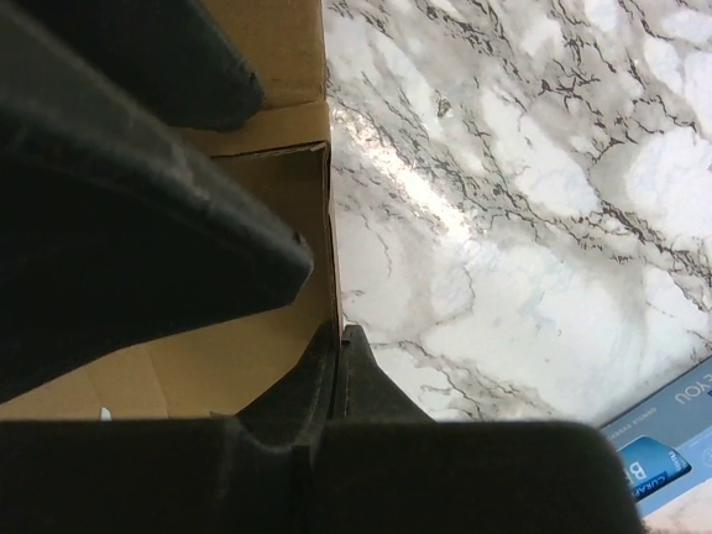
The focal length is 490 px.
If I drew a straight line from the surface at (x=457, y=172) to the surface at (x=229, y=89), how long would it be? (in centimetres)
roughly 12.4 centimeters
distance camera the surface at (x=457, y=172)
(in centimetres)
roughly 19.5 centimeters
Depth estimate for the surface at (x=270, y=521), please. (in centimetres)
roughly 4.8 centimeters
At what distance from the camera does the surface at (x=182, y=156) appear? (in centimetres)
roughly 4.9 centimeters
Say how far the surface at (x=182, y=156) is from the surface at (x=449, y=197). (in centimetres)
roughly 16.0 centimeters
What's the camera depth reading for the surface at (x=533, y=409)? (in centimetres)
roughly 24.7 centimeters
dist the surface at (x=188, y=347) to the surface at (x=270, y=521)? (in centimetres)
roughly 14.7 centimeters
